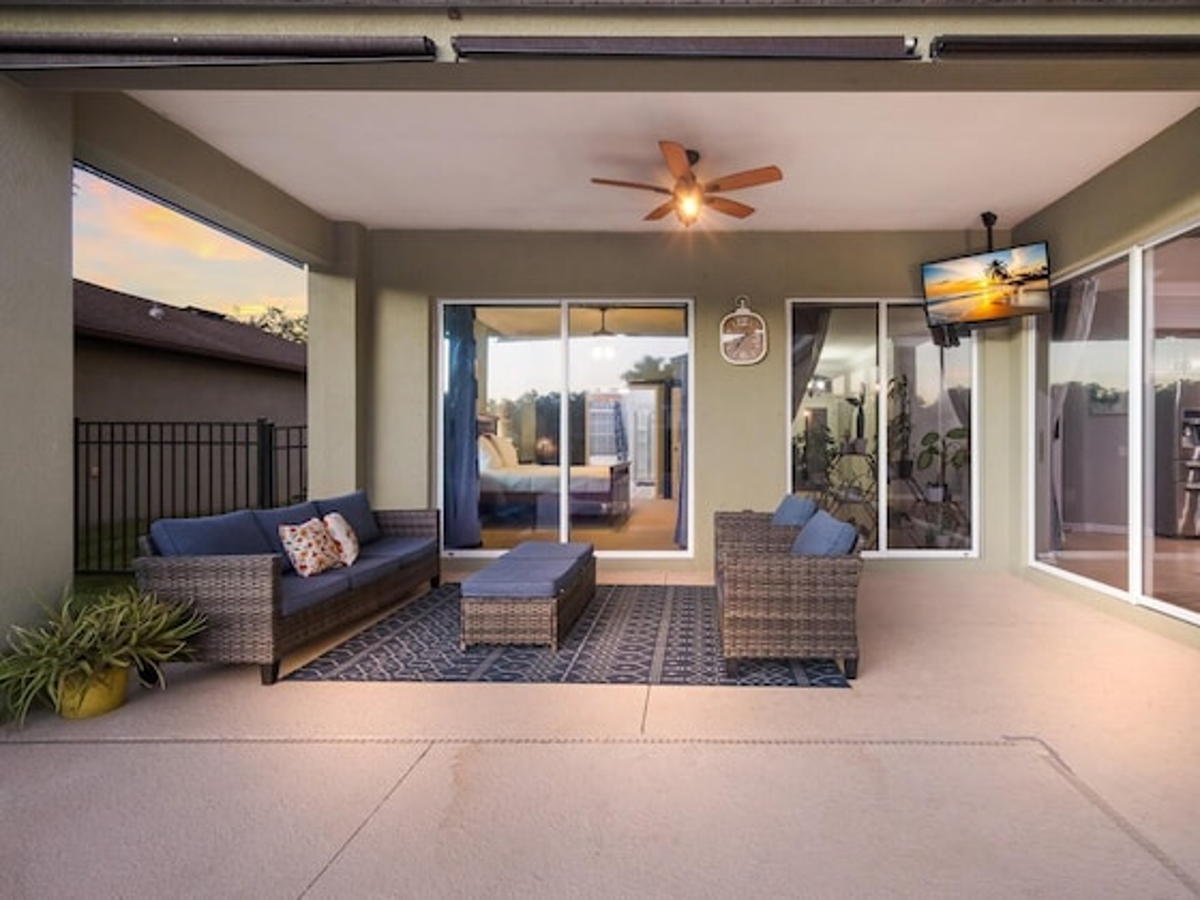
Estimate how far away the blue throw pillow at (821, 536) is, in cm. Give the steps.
Edge pixels: (796, 536), (857, 536)
Actual size ≈ 35.8 cm
Size in the image = 857 − 796 = 61 px
Focal length ≈ 650 px
Depth = focal length × actual size ÷ size in the image = 650 × 35.8 ÷ 61 = 381.5 cm
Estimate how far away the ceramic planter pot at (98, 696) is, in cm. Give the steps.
Edge pixels: (58, 703), (129, 684)
Actual size ≈ 34.3 cm
Size in the image = √((129 − 58)² + (703 − 684)²) = 73 px
Depth = focal length × actual size ÷ size in the image = 650 × 34.3 ÷ 73 = 305.4 cm
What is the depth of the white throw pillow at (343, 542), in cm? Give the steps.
Edge pixels: (329, 513), (351, 566)
Actual size ≈ 40.3 cm
Size in the image = √((351 − 329)² + (566 − 513)²) = 57 px
Depth = focal length × actual size ÷ size in the image = 650 × 40.3 ÷ 57 = 459.6 cm
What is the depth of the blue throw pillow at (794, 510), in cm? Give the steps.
Edge pixels: (775, 509), (818, 509)
Actual size ≈ 32.8 cm
Size in the image = 818 − 775 = 43 px
Depth = focal length × actual size ÷ size in the image = 650 × 32.8 ÷ 43 = 495.8 cm
